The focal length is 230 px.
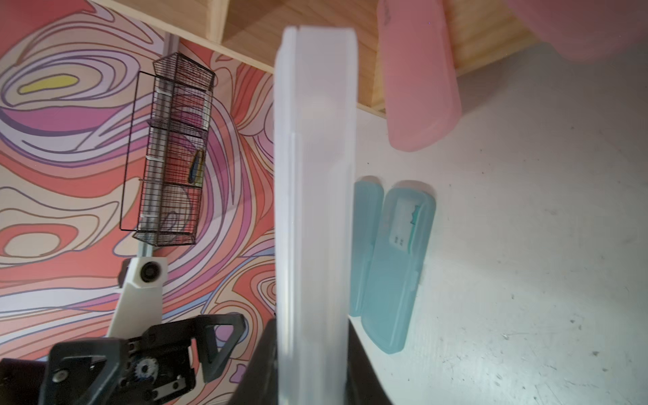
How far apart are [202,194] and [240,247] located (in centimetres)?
18.0

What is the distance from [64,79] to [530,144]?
831 mm

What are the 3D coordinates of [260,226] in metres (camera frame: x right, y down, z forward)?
(-0.165, 0.072, 0.710)

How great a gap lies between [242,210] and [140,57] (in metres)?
0.431

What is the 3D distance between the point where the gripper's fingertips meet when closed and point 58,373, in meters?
0.215

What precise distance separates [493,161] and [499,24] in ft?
0.385

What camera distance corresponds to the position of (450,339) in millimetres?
260

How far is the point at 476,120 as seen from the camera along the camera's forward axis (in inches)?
10.41

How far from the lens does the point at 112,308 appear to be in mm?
545

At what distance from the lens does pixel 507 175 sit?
0.231 m

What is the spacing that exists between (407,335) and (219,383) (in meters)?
0.635

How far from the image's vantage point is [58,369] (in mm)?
170

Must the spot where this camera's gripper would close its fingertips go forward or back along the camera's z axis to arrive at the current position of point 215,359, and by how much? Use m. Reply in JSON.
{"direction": "forward", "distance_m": 0.155}

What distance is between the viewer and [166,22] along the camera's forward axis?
217 mm

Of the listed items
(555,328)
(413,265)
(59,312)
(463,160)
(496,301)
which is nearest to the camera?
(555,328)

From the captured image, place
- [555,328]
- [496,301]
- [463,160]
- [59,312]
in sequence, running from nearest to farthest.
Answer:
[555,328] < [496,301] < [463,160] < [59,312]

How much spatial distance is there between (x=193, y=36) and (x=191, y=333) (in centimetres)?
30.2

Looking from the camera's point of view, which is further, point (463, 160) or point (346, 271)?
point (463, 160)

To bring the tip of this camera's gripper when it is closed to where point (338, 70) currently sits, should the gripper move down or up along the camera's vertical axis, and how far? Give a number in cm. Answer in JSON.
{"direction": "up", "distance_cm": 8.3}

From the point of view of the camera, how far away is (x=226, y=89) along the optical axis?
65.7cm

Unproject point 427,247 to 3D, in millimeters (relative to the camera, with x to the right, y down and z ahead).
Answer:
(152, 57, 301)

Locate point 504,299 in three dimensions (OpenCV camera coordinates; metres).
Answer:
(0.187, 0.089, 0.221)

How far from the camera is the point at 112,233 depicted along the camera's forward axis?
0.542 metres

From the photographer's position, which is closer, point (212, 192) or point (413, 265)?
point (413, 265)

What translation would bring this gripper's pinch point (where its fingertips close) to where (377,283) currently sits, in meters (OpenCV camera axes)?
(0.099, 0.067, 0.257)

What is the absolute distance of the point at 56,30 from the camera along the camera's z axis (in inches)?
19.28
